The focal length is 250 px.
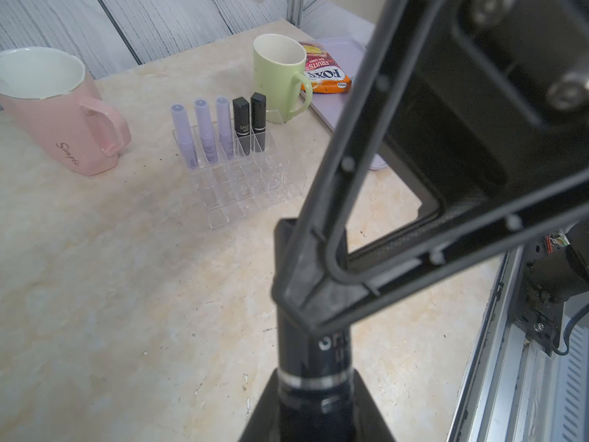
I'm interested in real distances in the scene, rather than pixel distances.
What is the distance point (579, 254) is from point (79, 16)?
0.77 m

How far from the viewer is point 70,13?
0.40m

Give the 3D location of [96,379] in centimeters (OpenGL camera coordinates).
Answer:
(-18.2, -13.7, -23.1)

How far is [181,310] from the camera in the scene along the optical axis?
0.891 feet

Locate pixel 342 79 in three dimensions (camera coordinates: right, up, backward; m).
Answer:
(0.101, 0.269, -0.517)

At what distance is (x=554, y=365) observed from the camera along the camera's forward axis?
0.30m

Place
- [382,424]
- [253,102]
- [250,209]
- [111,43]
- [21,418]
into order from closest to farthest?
[382,424] < [21,418] < [253,102] < [250,209] < [111,43]

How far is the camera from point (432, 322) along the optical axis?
313 millimetres

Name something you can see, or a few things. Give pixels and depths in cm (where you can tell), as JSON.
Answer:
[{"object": "pink mug", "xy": [48, 107], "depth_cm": 26.0}, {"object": "clear organizer", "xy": [251, 188]}, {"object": "green mug", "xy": [278, 76], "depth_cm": 38.7}]

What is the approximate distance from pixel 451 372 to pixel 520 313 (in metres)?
0.14

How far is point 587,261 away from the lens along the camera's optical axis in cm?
28.7

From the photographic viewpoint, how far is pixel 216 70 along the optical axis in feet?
1.67

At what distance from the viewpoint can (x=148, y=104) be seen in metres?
0.43

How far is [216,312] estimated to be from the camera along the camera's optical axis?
276 mm

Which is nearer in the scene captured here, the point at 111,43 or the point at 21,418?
the point at 21,418

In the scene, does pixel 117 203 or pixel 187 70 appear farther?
pixel 187 70

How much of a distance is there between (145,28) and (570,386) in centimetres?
84.5

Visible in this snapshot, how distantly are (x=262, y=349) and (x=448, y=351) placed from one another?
23.3 centimetres
